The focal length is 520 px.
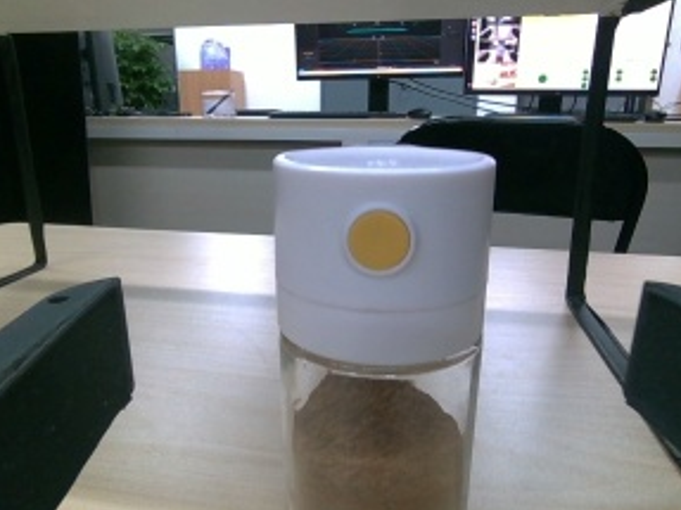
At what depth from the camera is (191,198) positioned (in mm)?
1700

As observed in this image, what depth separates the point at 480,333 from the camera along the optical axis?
0.464ft

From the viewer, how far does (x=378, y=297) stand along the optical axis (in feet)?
0.401

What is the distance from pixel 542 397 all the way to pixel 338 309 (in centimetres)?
18.5

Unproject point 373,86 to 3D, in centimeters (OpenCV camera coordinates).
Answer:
(12.3, -62.3, 191.9)

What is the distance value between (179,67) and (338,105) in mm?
1547

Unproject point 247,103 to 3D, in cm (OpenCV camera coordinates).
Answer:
(-84.0, -137.8, 467.9)

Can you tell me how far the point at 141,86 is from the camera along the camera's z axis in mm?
4392

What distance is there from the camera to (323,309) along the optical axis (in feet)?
0.419

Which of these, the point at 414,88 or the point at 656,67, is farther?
the point at 414,88

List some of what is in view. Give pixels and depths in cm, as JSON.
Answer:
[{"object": "jar", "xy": [380, 338], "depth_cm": 12.6}]

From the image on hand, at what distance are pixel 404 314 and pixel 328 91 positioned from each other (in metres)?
4.569

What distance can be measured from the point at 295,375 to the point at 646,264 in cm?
46.3

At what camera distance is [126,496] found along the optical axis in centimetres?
19.4

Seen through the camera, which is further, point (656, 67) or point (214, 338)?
point (656, 67)

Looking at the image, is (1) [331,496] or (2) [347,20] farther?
(2) [347,20]

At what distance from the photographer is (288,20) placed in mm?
360

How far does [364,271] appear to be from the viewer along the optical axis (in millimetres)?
121
